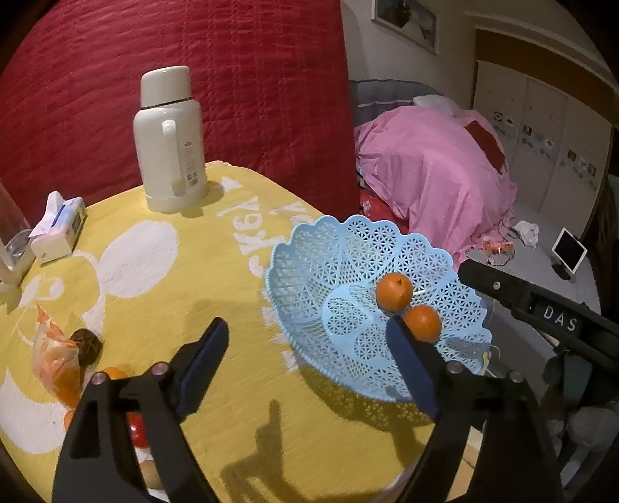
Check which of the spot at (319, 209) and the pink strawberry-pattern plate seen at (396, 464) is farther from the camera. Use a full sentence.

I don't see the pink strawberry-pattern plate anywhere in the frame.

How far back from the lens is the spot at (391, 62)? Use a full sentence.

The camera is separated from the spot at (391, 62) by 55.5 in.

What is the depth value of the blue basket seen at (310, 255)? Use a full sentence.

Seen from the camera, the blue basket seen at (310, 255) lies at a depth of 9.7 in.

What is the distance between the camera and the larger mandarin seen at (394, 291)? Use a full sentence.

The larger mandarin seen at (394, 291) is at a depth of 8.4 in.

